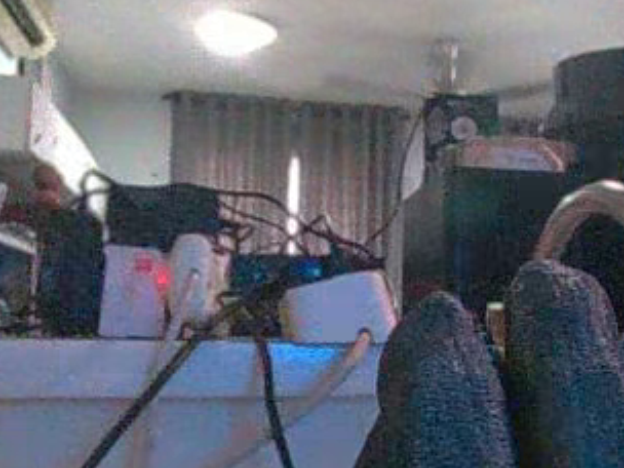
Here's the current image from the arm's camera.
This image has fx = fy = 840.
Relative to the camera, pixel [202, 341] sits at a depth of 20.8in.
Of pixel [438, 169] and pixel [87, 232], the one in front from the camera's view is pixel [87, 232].
Looking through the camera, pixel [557, 362] is about 3.0in away.
Measured from the camera, pixel [553, 290] is 3.5in away.
In this image, the depth of pixel [89, 237] is roughly 23.2in.
The range from the camera to pixel [462, 257] is 26.5in.
